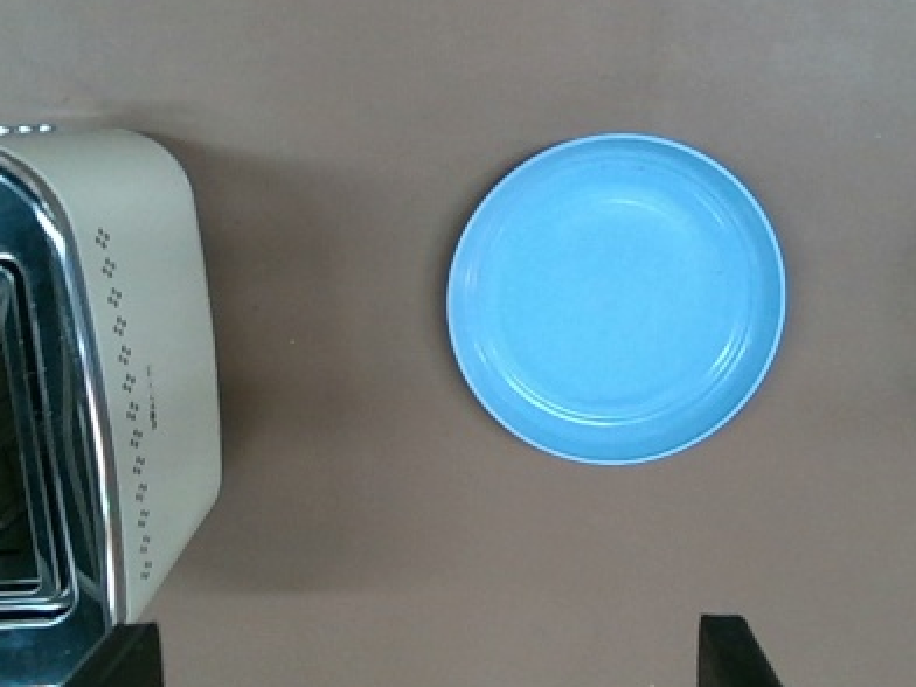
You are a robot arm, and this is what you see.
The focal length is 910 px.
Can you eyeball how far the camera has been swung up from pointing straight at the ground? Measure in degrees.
About 15°

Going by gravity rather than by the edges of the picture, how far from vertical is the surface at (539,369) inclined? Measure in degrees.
About 89°

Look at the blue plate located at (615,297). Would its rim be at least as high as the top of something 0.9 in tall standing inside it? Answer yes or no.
No

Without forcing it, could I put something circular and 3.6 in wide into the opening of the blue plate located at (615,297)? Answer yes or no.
Yes

